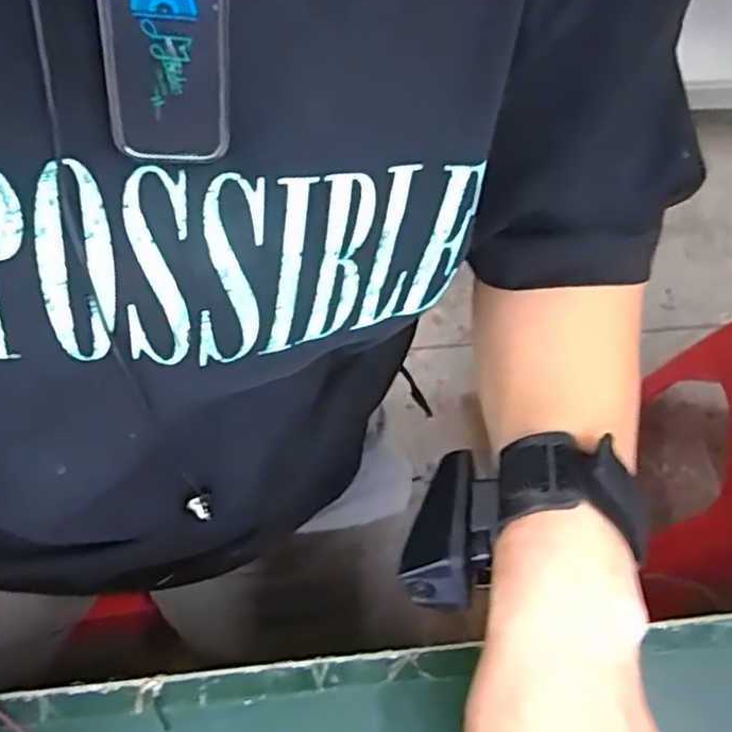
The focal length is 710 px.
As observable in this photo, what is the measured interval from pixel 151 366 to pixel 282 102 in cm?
9.0

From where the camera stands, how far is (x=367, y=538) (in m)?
0.487

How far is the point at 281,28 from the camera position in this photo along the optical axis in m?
0.168

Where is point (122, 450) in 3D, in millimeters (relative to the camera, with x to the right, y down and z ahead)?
(-88, 32, 255)

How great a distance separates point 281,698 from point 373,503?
0.210 metres

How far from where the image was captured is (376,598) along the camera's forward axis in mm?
471

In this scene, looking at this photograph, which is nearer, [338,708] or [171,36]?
[171,36]

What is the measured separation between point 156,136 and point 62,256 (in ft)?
0.156

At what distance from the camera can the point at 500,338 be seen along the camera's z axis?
0.321 m

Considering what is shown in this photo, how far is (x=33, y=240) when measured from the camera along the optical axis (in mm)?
193

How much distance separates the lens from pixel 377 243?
0.229 m

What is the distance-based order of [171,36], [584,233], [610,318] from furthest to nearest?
[610,318] → [584,233] → [171,36]

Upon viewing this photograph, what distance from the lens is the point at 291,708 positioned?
0.941ft

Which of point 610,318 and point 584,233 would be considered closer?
point 584,233

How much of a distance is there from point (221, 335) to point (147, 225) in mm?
39

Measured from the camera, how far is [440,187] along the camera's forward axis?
0.742ft

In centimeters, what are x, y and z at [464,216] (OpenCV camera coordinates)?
(3.2, -4.8, 23.6)

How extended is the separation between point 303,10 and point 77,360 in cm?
11.8

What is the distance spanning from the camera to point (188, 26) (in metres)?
0.161

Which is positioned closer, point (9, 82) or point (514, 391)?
point (9, 82)

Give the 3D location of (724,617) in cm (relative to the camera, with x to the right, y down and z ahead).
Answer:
(16.2, 11.5, 31.2)

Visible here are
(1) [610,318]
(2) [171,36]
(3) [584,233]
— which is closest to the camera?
(2) [171,36]

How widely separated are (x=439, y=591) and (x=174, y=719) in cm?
12.2
